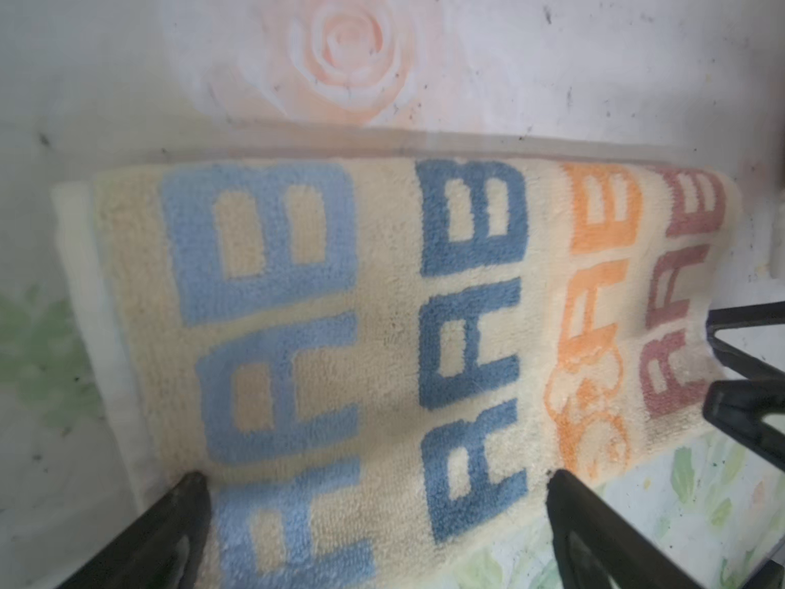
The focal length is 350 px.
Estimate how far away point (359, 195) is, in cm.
8.8
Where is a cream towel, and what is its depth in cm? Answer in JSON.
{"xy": [384, 336], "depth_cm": 10.0}
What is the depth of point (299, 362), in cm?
9.1
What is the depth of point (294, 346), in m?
0.089
